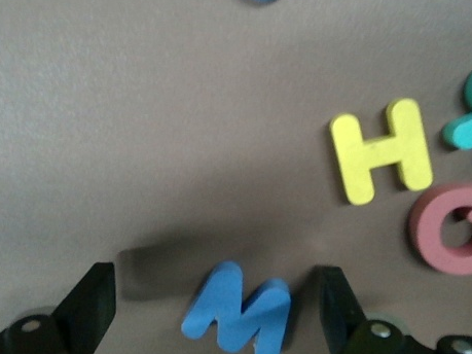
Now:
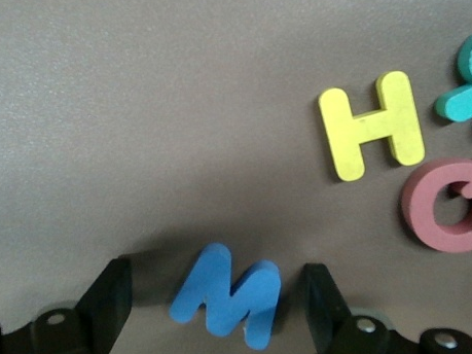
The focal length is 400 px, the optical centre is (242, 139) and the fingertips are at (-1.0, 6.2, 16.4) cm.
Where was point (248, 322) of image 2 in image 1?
[258, 339]
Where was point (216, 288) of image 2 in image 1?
[228, 305]
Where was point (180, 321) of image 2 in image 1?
[192, 337]
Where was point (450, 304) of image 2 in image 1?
[455, 323]
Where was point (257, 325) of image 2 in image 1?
[267, 342]
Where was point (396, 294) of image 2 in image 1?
[403, 312]
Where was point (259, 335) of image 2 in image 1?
[269, 352]
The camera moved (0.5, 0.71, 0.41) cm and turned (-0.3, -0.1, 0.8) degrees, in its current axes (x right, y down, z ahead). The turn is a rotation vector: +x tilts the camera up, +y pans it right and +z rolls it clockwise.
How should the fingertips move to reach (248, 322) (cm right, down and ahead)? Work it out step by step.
Same point in image 1: (258, 339)
Lens distortion: small
Corrected for the turn = (258, 339) rotated by (0.3, 0.1, -0.8) degrees = (261, 336)
Disparity in y = 336 − 322 = 14 px
Pixels from centre = 336 − 139 = 197 px
Depth = (focal length × move down − pixels from centre × move ahead) / disparity = (400 × 0.71 − 197 × 0.41) / 14 = (284 − 80.77) / 14 = 203.23 / 14 = 14.5 cm
Right of the camera = (x − centre x) × depth / focal length = (248 − 242) × 14.5 / 400 = 0.2 cm
Down from the camera = (y − centre y) × depth / focal length = (322 − 139) × 14.5 / 400 = 6.6 cm
From the fingertips = (right, down, depth) − fingertips = (0.2, 6.6, 14.5) − (-1.0, 6.2, 16.4) = (1.2, 0.4, -1.9) cm
Is that point where the fingertips would close? yes
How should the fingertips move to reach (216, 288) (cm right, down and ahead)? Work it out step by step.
Same point in image 1: (228, 305)
Lens distortion: small
Corrected for the turn = (228, 305) rotated by (0.3, 0.1, -0.8) degrees = (231, 303)
Disparity in x = 231 − 216 = 15 px
Pixels from centre = 231 − 242 = -11 px
Depth = (focal length × move right − pixels from centre × move ahead) / disparity = (400 × 0.5 − (-11) × 0.41) / 15 = (200 − (-4.51)) / 15 = 204.51 / 15 = 13.6 cm
Right of the camera = (x − centre x) × depth / focal length = (216 − 242) × 13.6 / 400 = -0.9 cm
Down from the camera = (y − centre y) × depth / focal length = (288 − 139) × 13.6 / 400 = 5.1 cm
From the fingertips = (right, down, depth) − fingertips = (-0.9, 5.1, 13.6) − (-1.0, 6.2, 16.4) = (0.1, -1.1, -2.8) cm
Is that point where the fingertips would close? maybe
